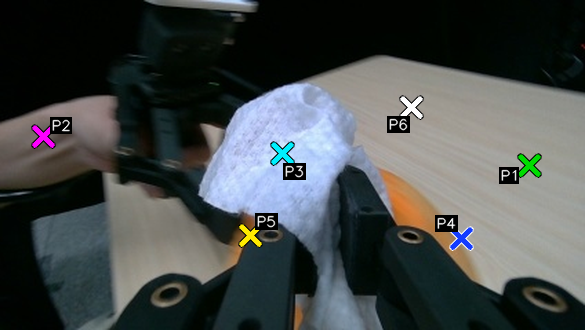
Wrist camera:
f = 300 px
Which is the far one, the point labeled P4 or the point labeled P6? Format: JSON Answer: {"answer": "point labeled P6"}
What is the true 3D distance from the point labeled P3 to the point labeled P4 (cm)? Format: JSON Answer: {"answer_cm": 22.0}
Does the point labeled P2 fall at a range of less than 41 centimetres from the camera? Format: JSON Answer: {"answer": true}
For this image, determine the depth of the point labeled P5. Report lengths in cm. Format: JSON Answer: {"answer_cm": 7.0}
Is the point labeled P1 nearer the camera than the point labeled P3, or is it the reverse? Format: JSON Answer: {"answer": "point labeled P3"}
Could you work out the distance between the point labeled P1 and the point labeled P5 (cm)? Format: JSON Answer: {"answer_cm": 34.4}
